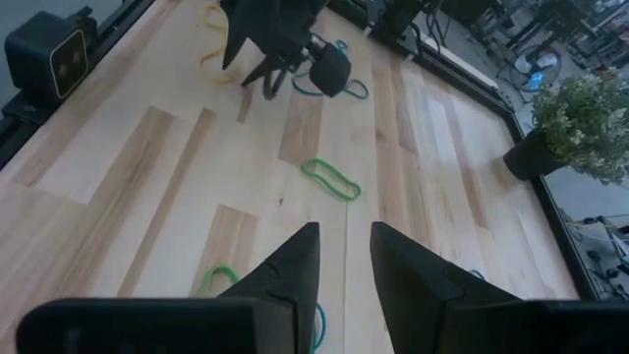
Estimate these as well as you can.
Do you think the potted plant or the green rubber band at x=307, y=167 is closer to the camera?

The green rubber band.

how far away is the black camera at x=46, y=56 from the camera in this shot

8.5 inches.

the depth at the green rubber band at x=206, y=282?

9.5 inches.

